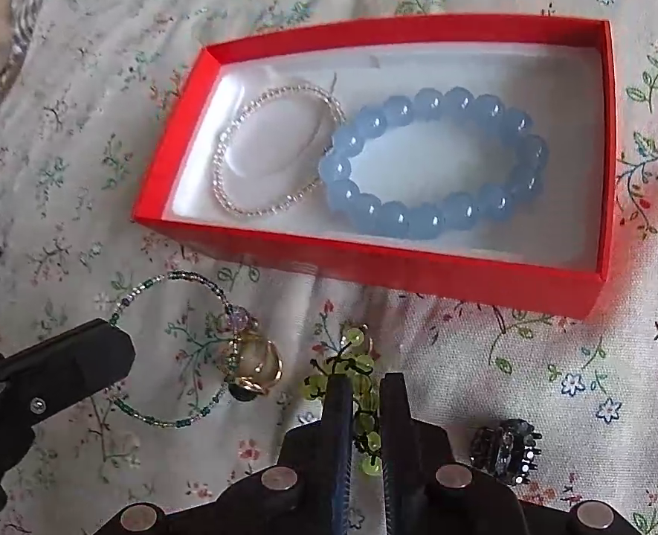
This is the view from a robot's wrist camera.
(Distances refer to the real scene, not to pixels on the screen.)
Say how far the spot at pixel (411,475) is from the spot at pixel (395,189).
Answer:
0.103 m
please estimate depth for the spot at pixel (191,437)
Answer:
0.203 m
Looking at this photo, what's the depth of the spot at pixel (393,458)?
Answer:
0.084 m
